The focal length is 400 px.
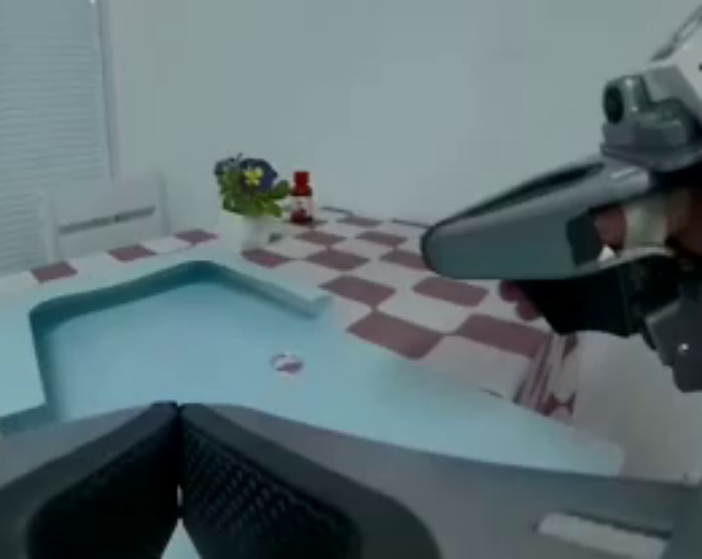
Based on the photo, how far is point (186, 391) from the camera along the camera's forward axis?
1.017 ft

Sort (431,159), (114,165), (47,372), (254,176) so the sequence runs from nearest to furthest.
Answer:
1. (47,372)
2. (254,176)
3. (431,159)
4. (114,165)

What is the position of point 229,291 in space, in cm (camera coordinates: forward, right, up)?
(48.6, -14.4, -1.7)

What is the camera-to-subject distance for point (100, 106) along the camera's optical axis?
0.87m

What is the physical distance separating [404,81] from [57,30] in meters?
0.86

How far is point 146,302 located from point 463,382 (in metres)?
0.34

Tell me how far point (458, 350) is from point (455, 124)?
471 mm

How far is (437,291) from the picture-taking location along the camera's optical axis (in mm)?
540

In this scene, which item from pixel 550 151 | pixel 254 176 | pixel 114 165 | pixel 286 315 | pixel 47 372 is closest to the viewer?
pixel 47 372

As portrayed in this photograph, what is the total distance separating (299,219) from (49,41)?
784mm

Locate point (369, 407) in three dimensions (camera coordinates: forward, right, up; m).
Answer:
(0.325, 0.017, -0.097)

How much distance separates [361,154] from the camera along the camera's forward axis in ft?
2.74

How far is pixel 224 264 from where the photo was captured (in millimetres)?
467

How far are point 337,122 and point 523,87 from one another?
363 mm

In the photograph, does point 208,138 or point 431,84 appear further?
point 208,138

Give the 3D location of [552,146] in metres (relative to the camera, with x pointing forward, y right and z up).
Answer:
(0.666, 0.336, 0.199)

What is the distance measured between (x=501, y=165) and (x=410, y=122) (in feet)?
0.60

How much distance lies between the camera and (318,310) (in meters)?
0.43

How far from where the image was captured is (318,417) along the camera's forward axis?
307 mm

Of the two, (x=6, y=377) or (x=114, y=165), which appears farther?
(x=114, y=165)

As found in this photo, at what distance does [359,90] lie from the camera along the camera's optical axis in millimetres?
790

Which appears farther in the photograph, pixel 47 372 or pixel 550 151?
pixel 550 151

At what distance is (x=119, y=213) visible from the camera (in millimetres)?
951
